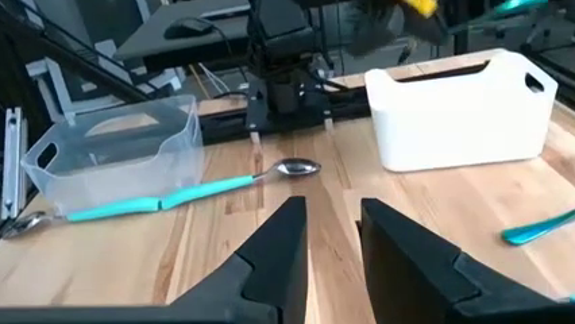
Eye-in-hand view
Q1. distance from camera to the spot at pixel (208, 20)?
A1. 1030 mm

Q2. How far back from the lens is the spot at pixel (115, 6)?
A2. 1878 mm

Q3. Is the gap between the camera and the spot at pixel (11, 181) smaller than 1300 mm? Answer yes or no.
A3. yes

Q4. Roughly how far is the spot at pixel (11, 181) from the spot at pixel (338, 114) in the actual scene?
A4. 449 mm

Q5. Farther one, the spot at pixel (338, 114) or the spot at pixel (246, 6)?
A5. the spot at pixel (246, 6)

